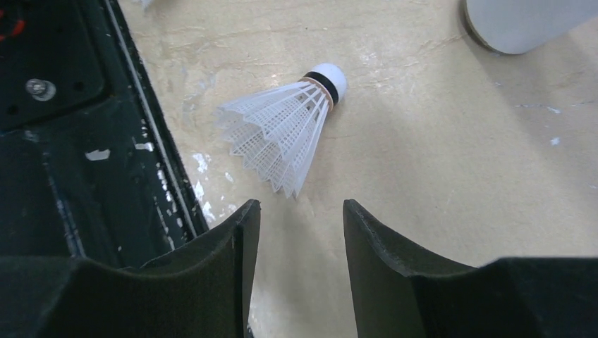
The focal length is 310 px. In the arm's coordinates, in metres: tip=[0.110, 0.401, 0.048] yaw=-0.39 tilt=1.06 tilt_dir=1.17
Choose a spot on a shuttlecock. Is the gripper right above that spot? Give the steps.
Shuttlecock: pixel (291, 114)
Going straight down, the gripper lands at: (301, 209)
Gap right in the picture: about -0.005 m
Gap up in the picture: about 0.049 m
Picture right, in the arm's axes = (cos(yaw), sin(yaw)) = (cos(-0.39), sin(-0.39)) = (0.925, -0.380)
Picture up, in the arm's axes = (-sin(yaw), cos(yaw)) = (0.380, 0.925)
Move = gap right * picture right + gap up * picture up = -0.005 * (0.925, -0.380) + 0.049 * (0.380, 0.925) = (0.014, 0.047) m
Target = tip + move = (0.110, 0.401) + (0.014, 0.047) = (0.124, 0.448) m
Length of the move = sqrt(0.014^2 + 0.047^2) = 0.049 m
Lined up (within 0.02 m)? 0.049 >= 0.02, so no
